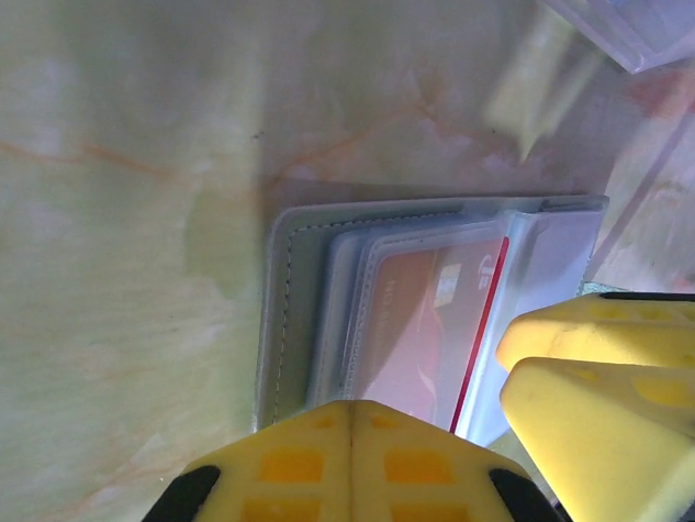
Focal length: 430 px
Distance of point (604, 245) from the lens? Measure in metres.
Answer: Maybe 0.21 metres.
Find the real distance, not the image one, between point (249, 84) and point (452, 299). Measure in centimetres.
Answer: It's about 7 centimetres.
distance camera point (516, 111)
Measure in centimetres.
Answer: Depth: 12 centimetres.
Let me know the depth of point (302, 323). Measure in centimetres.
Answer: About 9 centimetres from the camera.
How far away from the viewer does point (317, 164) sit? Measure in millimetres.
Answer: I'd estimate 82 millimetres.
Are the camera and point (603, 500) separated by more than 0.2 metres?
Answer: no
